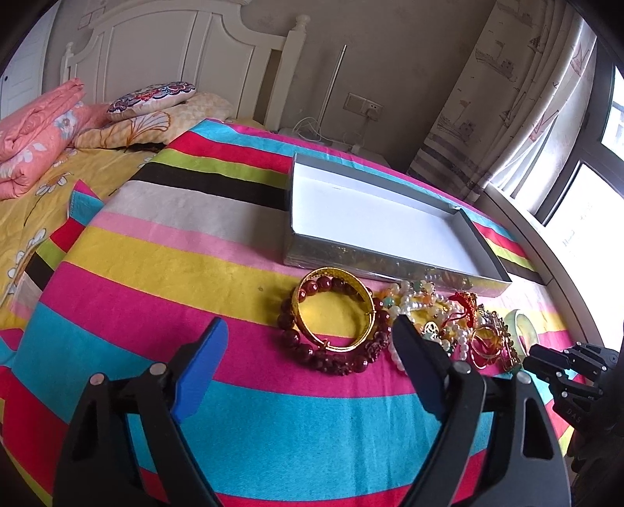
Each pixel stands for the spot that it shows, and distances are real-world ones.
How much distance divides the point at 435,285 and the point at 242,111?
107.8 centimetres

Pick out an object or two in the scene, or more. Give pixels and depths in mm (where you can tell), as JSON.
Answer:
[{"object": "gold bangle", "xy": [335, 307]}, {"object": "pale green jade bangle", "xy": [521, 323]}, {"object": "striped cloth", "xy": [194, 281], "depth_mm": 154}, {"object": "dark red bead bracelet", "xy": [327, 355]}]

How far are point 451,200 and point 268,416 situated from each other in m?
0.54

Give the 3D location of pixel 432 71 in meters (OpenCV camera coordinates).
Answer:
(0.575, -0.878, 0.773)

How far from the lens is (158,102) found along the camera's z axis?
574 mm

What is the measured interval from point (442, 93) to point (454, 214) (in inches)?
37.90

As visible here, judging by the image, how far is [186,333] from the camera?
0.13 metres

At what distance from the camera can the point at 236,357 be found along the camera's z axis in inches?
5.01

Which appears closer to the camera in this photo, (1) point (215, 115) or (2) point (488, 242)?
(2) point (488, 242)

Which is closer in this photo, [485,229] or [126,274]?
[126,274]

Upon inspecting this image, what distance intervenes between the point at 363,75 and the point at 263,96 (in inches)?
18.05

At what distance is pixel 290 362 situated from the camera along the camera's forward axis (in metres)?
0.14

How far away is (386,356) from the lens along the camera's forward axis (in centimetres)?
15.5

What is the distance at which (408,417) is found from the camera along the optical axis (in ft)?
0.40

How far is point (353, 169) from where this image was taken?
310 millimetres

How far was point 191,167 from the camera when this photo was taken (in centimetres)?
25.9

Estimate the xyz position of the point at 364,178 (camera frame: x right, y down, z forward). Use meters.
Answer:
(0.075, -0.108, 0.317)

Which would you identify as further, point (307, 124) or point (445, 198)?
point (307, 124)
